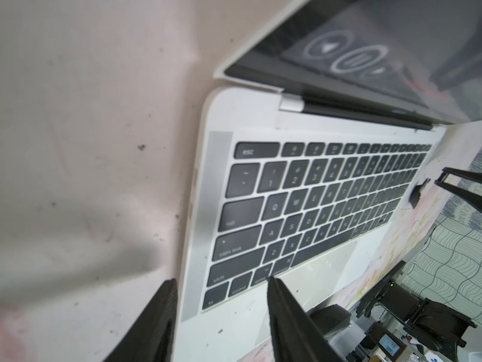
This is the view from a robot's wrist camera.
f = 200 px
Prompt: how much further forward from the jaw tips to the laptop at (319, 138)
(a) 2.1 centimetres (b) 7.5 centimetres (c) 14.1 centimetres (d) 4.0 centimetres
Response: d

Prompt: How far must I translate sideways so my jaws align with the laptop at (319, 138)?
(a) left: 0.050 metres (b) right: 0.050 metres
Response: b

